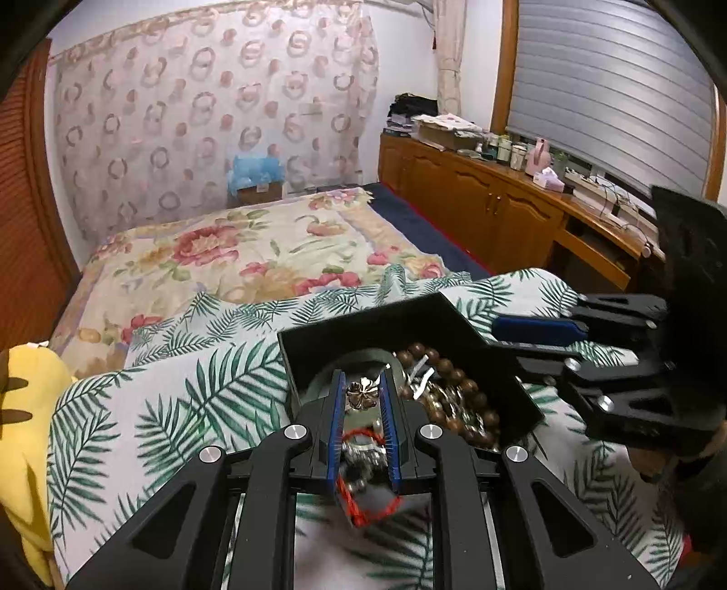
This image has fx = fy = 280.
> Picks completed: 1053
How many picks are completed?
1053 picks have been completed.
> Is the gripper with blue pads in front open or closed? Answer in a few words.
Nearly closed, with a narrow gap
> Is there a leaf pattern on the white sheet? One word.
Yes
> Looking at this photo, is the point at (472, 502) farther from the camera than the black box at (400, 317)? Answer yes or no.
No
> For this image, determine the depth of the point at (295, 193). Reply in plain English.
Around 187.1 cm.
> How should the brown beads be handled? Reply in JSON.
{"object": "brown beads", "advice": "Grip gently and lift slowly so the strand doesn't snag or break."}
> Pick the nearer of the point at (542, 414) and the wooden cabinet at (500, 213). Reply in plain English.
The point at (542, 414) sits closer.
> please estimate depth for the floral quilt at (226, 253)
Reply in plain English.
85.2 cm.
